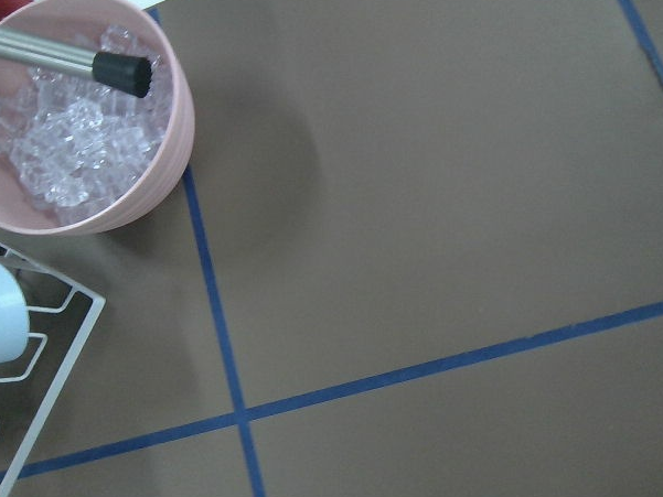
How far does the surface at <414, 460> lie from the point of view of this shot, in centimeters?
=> 38.4 centimeters
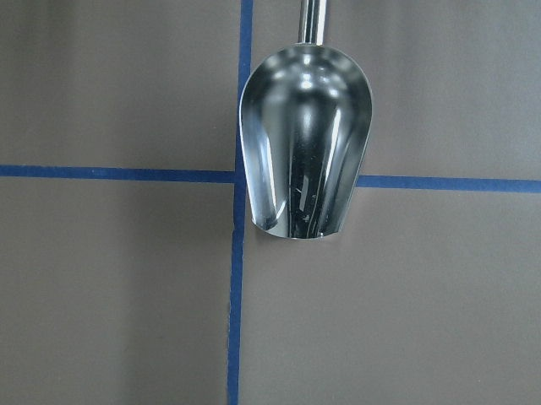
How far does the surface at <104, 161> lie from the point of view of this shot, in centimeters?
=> 33.5 centimeters
